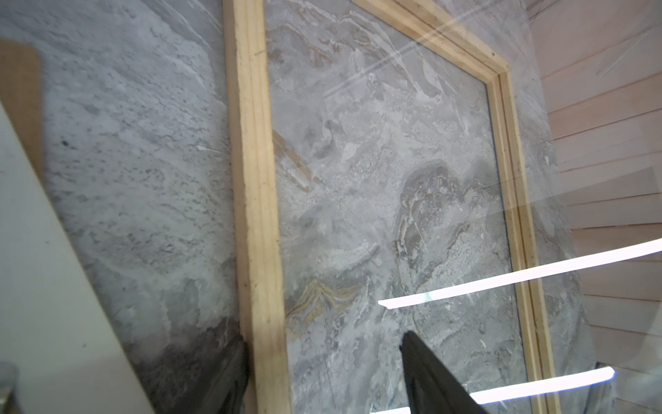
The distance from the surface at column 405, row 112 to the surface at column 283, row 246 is 15.1 cm.
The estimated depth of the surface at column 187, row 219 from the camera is 10.0 cm.
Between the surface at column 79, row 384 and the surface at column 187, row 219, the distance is 6.1 cm.
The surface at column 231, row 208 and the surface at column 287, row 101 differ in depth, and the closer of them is the surface at column 231, row 208.
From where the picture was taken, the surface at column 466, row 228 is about 23.1 cm away.
